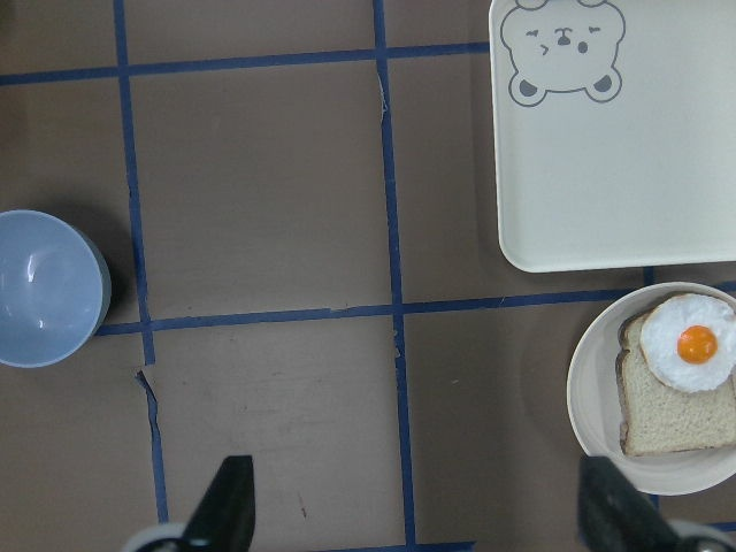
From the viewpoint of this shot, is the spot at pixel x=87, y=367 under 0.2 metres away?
no
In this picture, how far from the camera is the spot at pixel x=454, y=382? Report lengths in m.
~0.510 metres
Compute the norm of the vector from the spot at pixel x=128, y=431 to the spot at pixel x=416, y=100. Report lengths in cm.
~41.7 centimetres
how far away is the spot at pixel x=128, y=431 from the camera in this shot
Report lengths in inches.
~20.1 inches
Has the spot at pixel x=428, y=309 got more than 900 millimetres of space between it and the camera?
no
